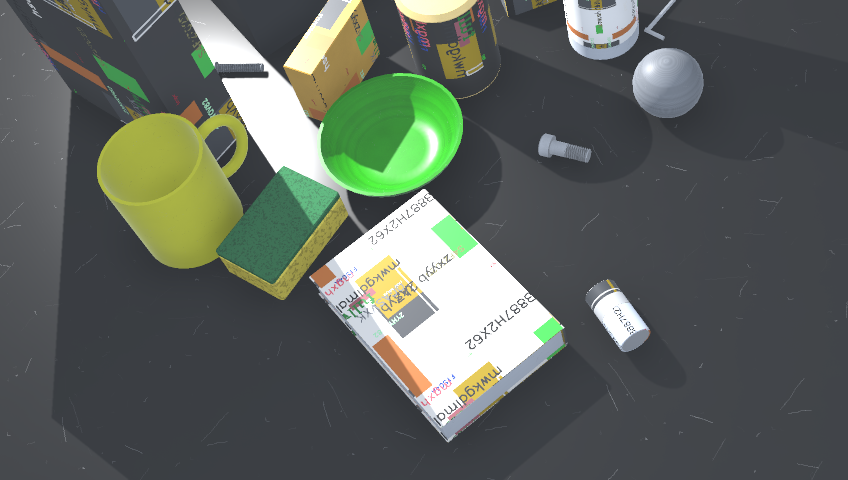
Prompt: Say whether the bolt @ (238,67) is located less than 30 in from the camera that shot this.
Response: No.

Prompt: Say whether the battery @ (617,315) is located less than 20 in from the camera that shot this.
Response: No.

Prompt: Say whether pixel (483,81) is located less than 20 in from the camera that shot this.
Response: No.

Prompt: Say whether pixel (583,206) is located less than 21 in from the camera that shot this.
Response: No.

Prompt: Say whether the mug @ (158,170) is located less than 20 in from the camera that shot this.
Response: No.

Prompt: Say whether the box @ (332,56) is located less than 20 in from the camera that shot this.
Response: No.

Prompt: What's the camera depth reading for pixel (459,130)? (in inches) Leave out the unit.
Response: 39.7

